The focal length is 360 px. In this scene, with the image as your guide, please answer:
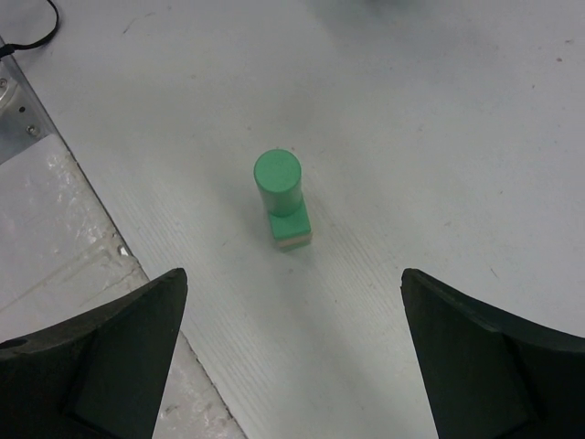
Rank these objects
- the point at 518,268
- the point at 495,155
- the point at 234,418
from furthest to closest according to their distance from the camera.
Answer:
1. the point at 495,155
2. the point at 518,268
3. the point at 234,418

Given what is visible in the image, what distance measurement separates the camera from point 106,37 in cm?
39.4

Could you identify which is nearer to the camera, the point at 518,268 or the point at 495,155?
the point at 518,268

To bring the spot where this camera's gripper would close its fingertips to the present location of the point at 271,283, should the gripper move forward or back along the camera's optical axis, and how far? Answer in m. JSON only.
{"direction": "forward", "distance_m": 0.186}

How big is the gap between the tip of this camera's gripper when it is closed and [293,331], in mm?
194

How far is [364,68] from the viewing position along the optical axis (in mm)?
388

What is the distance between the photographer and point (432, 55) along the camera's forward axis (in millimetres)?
393

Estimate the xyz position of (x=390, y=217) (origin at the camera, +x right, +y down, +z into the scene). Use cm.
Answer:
(8.9, -0.8, 35.1)

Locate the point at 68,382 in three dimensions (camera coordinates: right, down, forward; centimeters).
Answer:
(-4.6, 3.2, 7.1)

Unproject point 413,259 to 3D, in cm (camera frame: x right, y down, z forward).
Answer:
(10.8, 3.2, 34.2)

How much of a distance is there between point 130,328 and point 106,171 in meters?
0.31

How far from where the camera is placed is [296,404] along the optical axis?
0.31 meters

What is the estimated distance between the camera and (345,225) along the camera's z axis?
349mm

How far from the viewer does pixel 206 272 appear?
337mm

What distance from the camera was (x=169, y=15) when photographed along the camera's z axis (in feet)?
1.32

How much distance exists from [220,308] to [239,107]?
20.6 cm

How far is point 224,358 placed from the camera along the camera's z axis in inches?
12.63

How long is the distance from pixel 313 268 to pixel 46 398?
0.28 m

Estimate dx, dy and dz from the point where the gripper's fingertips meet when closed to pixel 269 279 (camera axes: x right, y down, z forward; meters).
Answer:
(-0.027, 0.033, 0.187)

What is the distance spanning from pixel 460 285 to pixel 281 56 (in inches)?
11.86

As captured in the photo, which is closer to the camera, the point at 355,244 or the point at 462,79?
the point at 355,244

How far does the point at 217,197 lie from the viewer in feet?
1.16

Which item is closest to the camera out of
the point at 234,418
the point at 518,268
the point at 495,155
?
the point at 234,418

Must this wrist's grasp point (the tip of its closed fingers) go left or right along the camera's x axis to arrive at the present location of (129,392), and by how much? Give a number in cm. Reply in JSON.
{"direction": "left", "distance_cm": 4.5}

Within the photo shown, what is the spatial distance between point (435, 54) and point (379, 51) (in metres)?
0.06

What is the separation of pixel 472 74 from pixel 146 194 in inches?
14.38
